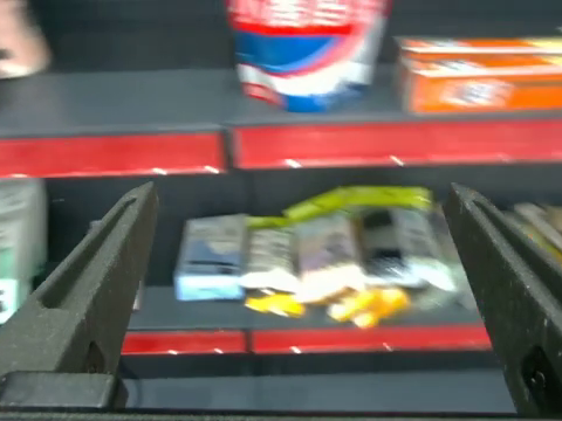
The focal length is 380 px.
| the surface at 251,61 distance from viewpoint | 39.1cm |
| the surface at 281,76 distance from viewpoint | 38.3cm |
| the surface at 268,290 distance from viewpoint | 70.8cm |
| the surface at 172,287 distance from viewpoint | 73.0cm |
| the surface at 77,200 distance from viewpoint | 81.2cm |
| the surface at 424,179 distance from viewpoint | 82.2cm |
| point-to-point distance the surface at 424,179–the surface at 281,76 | 53.4cm |
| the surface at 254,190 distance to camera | 81.2cm |
